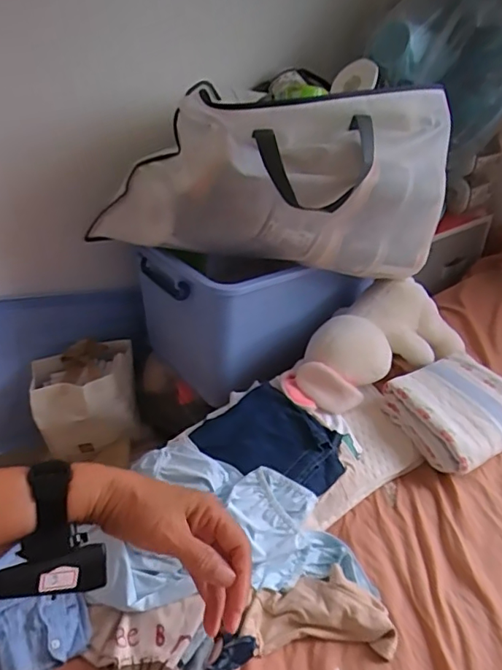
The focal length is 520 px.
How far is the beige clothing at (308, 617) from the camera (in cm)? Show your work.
Edge pixels: (239, 629), (397, 634)
Real span ≈ 21.2 cm
Span in the image = √((397 − 239)² + (634 − 629)²) = 158 px
Distance from the camera = focal length × real span / span in the image = 520 × 21.2 / 158 = 69.8 cm
